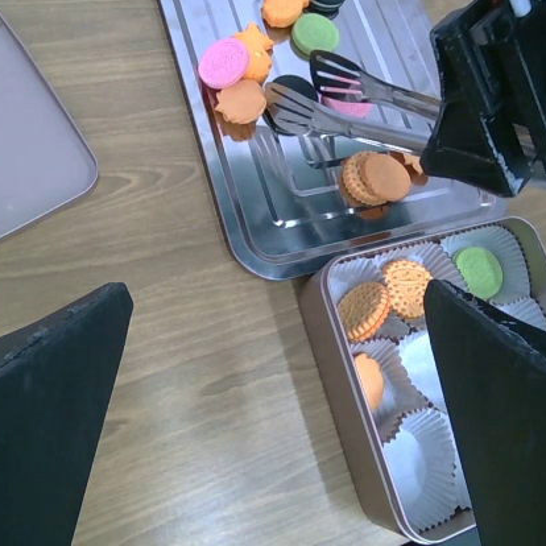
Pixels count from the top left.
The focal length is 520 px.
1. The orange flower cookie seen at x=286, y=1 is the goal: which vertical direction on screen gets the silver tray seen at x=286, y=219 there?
up
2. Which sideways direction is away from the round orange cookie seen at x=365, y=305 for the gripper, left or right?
left
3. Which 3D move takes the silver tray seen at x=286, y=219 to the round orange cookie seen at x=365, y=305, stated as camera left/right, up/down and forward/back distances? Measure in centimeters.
right by 5.6 cm; down by 6.2 cm; back by 4.5 cm
